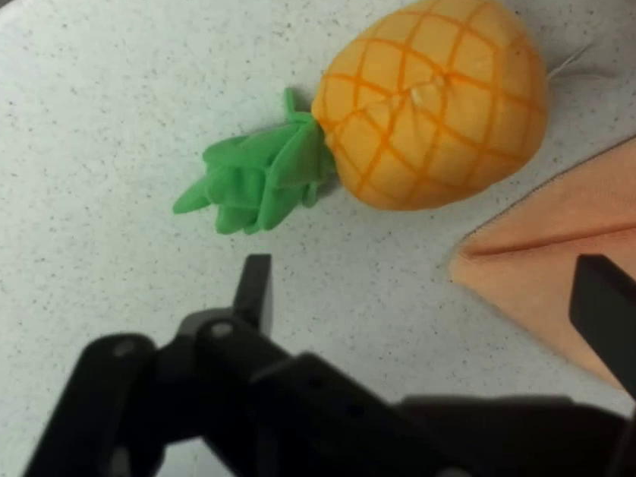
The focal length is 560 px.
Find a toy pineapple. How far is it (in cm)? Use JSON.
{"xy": [424, 122], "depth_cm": 21.5}
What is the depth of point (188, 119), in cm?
27.8
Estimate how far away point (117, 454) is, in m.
0.084
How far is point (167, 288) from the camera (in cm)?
31.3
